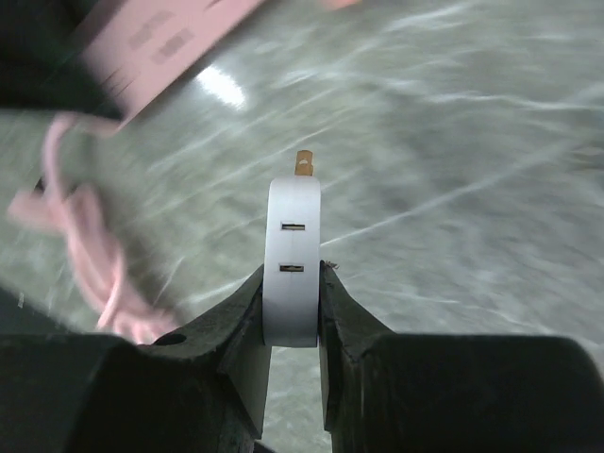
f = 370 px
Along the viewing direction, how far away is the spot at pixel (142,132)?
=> 249 mm
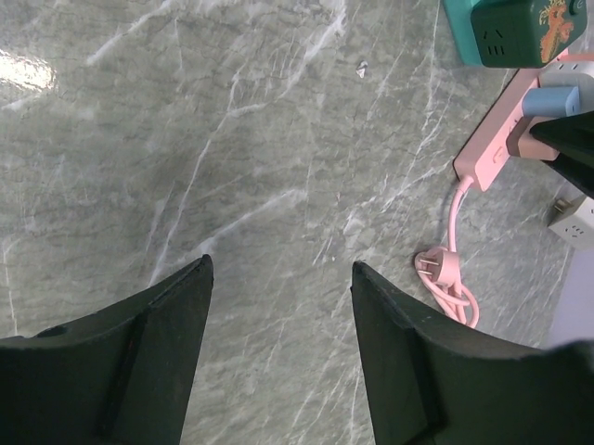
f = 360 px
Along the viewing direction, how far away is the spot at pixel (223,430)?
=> 307 mm
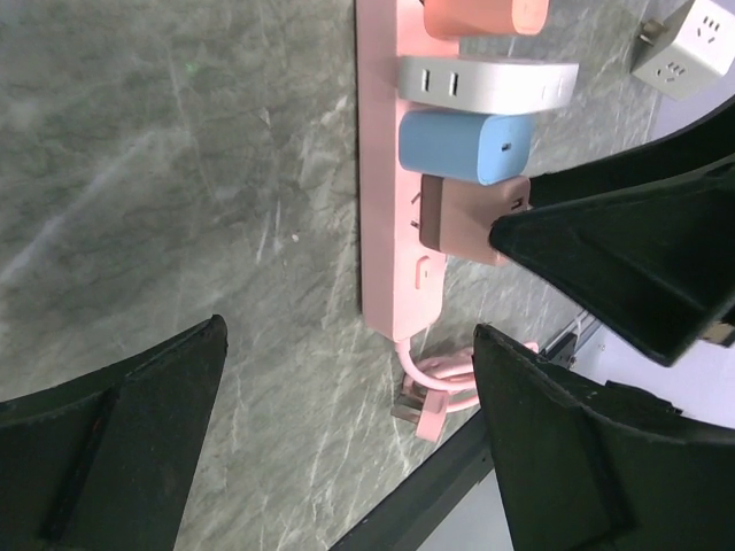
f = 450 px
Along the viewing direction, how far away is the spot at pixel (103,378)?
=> 93 mm
